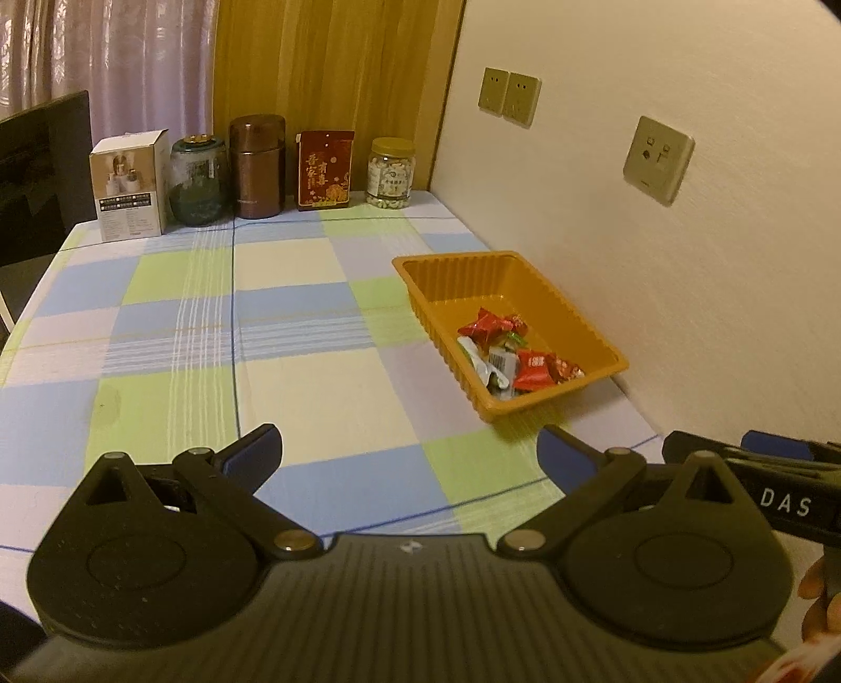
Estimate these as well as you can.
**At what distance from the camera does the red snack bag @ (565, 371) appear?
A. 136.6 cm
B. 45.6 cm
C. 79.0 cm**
B. 45.6 cm

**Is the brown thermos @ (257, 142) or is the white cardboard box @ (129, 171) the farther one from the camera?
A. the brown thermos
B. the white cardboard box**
A. the brown thermos

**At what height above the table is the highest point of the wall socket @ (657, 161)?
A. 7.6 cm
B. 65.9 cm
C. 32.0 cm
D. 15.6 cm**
C. 32.0 cm

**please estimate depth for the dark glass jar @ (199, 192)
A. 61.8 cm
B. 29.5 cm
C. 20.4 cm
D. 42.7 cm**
A. 61.8 cm

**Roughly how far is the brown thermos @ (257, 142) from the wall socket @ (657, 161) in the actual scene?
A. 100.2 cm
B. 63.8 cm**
B. 63.8 cm

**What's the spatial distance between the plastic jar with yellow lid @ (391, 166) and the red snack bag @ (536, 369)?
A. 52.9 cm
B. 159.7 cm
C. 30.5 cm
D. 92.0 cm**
A. 52.9 cm

